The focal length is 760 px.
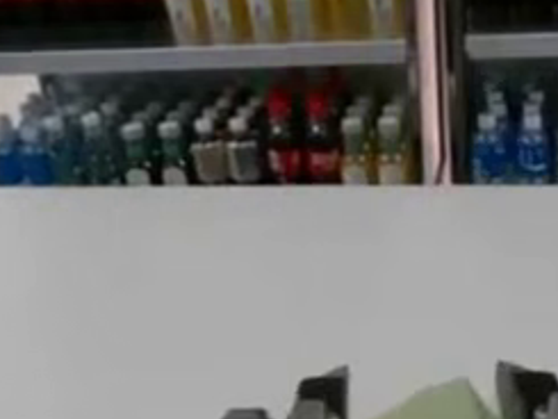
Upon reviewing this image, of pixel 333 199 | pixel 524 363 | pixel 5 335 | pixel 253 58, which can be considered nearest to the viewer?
pixel 524 363

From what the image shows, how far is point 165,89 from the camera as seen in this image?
1766 millimetres

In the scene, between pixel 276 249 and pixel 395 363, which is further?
pixel 276 249

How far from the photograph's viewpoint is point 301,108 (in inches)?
59.73

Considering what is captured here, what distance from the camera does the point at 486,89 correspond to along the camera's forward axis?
4.839 feet

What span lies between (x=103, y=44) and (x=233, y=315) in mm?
1148

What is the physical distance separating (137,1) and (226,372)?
1194mm

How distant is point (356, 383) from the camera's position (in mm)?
364

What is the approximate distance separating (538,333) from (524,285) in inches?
1.91

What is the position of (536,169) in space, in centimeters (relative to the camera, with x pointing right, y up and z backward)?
(47.1, 7.6, -133.8)

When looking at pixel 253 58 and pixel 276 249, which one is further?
pixel 253 58

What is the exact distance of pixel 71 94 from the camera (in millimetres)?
1824

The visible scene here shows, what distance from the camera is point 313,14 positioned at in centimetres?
138.3

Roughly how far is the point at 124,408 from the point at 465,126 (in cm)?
107.2

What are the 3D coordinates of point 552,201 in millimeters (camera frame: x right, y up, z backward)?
(194, 7, -514)

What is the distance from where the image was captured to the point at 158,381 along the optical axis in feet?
1.294

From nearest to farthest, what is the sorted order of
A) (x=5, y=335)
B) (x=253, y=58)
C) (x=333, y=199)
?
(x=5, y=335) < (x=333, y=199) < (x=253, y=58)

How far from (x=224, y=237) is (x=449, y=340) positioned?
0.662ft

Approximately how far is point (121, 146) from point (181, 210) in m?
1.049

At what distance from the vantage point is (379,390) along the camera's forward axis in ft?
1.163

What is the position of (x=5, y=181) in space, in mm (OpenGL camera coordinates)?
(-534, 51, -1679)

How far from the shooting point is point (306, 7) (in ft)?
4.521

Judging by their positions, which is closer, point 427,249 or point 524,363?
point 524,363
